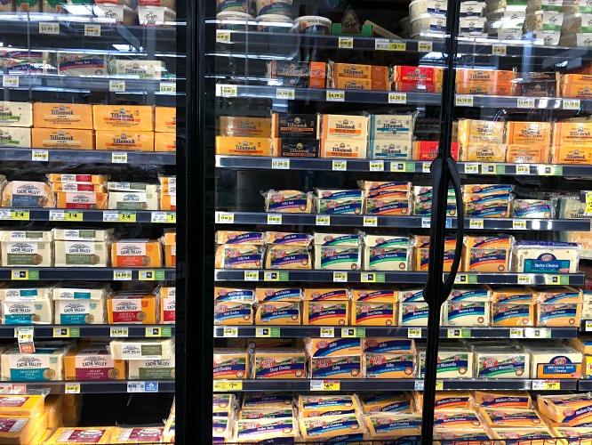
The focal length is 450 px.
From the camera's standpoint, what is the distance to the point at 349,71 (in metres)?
1.91

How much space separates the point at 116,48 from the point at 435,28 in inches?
51.6

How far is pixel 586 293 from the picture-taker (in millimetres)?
2057

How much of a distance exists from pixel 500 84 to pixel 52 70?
1.89m

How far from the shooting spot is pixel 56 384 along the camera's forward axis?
71.0 inches

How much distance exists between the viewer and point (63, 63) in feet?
5.89

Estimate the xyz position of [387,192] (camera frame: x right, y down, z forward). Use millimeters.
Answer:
(404, -132, 1980)

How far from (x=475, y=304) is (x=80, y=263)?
67.8 inches

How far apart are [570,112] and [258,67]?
1.48m

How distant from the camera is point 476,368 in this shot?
201cm

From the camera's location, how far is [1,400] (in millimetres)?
1744

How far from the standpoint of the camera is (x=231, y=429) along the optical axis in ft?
6.11

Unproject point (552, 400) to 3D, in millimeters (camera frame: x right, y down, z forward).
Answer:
(1175, 813, 2045)

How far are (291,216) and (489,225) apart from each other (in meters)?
0.84

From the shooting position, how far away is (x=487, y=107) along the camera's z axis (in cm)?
204

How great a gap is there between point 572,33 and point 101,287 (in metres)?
2.34

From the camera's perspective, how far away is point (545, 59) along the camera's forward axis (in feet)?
6.72

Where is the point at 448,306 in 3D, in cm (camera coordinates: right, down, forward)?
(69, 38, 203)
